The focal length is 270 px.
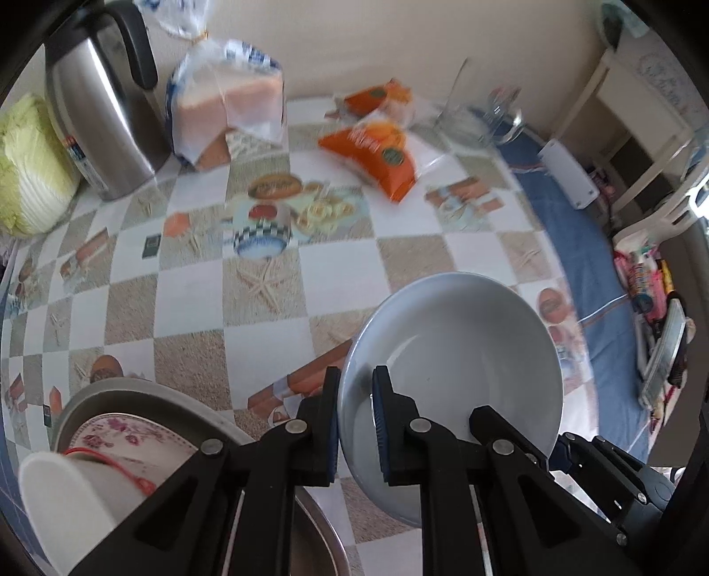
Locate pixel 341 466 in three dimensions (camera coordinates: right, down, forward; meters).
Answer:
(-0.008, 0.116, 0.169)

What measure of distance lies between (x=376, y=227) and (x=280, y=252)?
0.286 feet

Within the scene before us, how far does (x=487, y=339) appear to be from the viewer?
0.443 ft

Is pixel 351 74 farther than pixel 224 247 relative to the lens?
Yes

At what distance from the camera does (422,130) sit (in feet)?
0.99

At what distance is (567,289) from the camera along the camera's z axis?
0.24 meters

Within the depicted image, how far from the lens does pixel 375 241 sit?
23.1 cm

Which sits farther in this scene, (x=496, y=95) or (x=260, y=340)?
(x=496, y=95)

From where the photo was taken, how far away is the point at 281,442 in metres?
0.07

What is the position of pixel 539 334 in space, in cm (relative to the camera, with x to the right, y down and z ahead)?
(9.8, 1.6, 11.8)

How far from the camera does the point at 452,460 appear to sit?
62 millimetres

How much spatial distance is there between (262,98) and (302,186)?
0.10 m

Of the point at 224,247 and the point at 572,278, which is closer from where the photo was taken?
the point at 224,247

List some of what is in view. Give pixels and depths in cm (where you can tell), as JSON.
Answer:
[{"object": "white cup", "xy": [66, 500]}, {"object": "flower-patterned plate", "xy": [129, 439]}, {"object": "metal-rimmed dish", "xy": [146, 394], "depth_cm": 11.4}, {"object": "desk", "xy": [186, 284], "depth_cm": 19.9}, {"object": "steel kettle", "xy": [99, 106]}, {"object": "clear glass jug", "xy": [474, 110]}]

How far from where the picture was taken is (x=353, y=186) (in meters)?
0.25

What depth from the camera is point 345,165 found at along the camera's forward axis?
259 millimetres

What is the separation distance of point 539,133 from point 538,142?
143 millimetres

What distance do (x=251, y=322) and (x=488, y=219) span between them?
0.26 m
